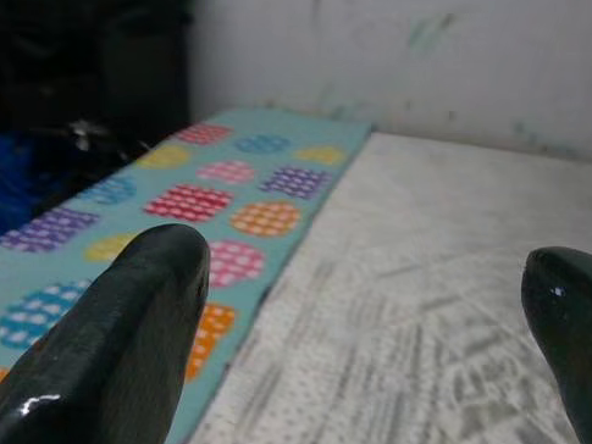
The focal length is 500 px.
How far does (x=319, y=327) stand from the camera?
0.644m

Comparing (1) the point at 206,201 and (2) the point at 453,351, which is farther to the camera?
(1) the point at 206,201

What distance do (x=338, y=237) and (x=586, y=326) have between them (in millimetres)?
770

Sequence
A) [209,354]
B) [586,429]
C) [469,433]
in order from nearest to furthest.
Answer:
[586,429] < [469,433] < [209,354]

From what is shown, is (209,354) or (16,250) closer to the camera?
(209,354)

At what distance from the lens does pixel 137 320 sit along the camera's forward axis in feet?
0.230

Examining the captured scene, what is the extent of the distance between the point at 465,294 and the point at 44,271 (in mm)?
619

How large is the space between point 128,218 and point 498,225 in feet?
2.194

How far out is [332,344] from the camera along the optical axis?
61.6cm

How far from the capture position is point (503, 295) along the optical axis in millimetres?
702

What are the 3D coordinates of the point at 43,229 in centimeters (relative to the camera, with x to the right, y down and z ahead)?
(-41.5, 1.4, 84.7)

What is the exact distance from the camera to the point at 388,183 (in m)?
1.046

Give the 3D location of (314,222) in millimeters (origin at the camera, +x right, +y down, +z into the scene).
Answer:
(36, 2, 892)

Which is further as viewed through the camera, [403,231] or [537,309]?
[403,231]

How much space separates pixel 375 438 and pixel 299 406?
3.48 inches

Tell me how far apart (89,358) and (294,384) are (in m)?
0.526

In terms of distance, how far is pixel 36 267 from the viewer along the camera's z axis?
0.753 metres

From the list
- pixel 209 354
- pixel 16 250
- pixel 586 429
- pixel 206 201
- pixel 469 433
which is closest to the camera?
pixel 586 429

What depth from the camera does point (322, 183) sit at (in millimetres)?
1028

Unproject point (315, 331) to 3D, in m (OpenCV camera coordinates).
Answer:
(0.027, 0.143, 0.637)

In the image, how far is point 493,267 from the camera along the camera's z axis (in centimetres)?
76.7

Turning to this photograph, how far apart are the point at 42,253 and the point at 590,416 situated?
0.835 meters

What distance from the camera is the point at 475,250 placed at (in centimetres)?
81.2
